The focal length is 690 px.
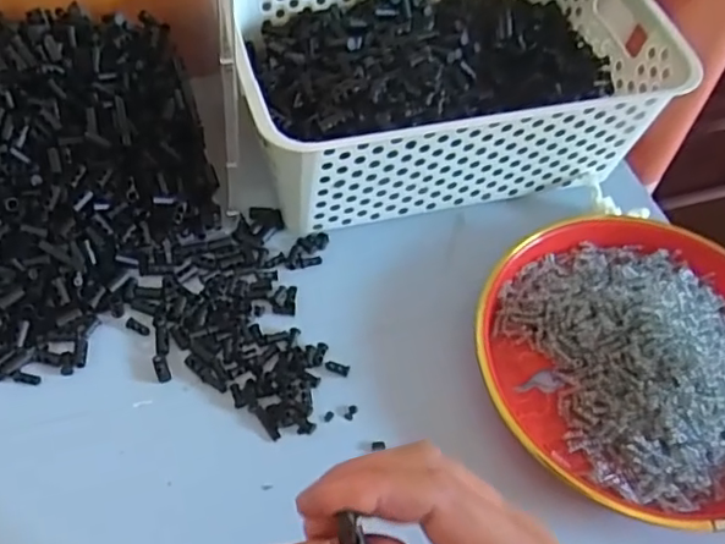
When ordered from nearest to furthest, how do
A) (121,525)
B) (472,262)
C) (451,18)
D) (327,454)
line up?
(121,525), (327,454), (472,262), (451,18)

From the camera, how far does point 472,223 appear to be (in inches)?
21.82

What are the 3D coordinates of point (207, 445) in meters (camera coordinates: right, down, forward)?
(-0.098, 0.110, 0.422)

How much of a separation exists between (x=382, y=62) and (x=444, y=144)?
0.073 metres

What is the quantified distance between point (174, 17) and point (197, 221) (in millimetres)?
165

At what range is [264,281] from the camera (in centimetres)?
49.7

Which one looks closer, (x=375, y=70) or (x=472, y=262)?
(x=375, y=70)

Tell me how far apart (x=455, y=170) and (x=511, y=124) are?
0.052 meters

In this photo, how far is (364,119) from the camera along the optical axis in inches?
18.02

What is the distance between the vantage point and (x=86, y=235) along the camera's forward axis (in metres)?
0.466

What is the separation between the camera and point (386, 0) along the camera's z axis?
22.32 inches

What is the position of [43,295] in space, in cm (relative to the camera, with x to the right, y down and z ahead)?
(-21.5, 1.6, 44.4)

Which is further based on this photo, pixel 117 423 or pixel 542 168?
pixel 542 168

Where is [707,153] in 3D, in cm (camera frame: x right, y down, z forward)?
(87.6, -30.1, 188.1)

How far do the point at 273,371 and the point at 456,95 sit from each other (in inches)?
9.13

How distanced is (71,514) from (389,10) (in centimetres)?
44.1

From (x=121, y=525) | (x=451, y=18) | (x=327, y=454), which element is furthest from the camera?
(x=451, y=18)

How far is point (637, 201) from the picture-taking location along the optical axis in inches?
23.24

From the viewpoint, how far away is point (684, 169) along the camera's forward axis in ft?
6.427

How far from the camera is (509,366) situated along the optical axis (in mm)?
483

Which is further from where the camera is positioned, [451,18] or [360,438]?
[451,18]

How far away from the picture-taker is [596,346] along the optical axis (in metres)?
0.474

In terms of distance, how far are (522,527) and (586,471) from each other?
0.225 meters
